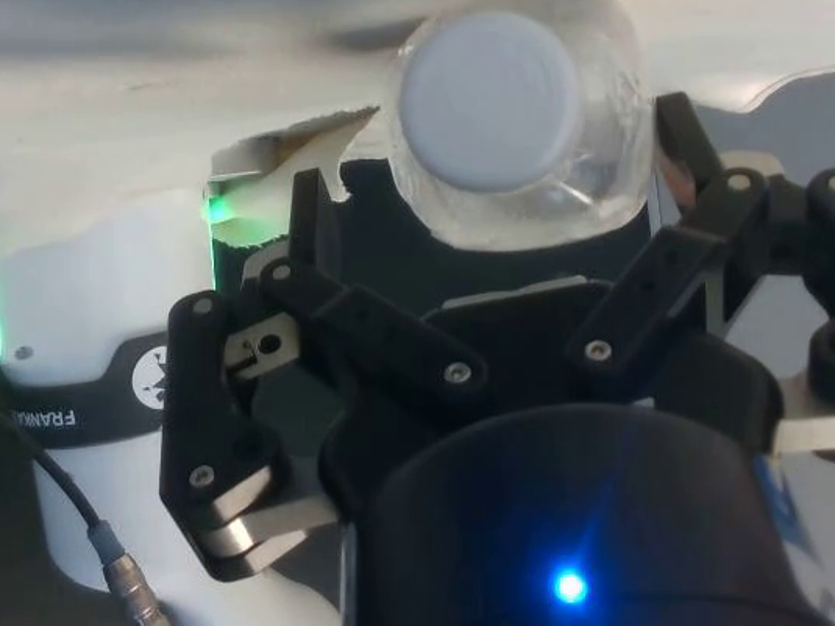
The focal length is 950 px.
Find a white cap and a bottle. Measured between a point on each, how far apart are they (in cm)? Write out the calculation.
White cap: at (489, 106), depth ≈ 16.6 cm
Bottle: at (520, 124), depth ≈ 16.5 cm
Difference across the image ≈ 0.6 cm
Depth difference = 16.6 - 16.5 = 0.1 cm
Distance = √(difference across the image² + depth difference²) = √(0.6² + 0.1²) = 0.6 cm
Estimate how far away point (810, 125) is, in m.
1.006
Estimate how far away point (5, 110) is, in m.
0.292
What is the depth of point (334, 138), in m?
0.492
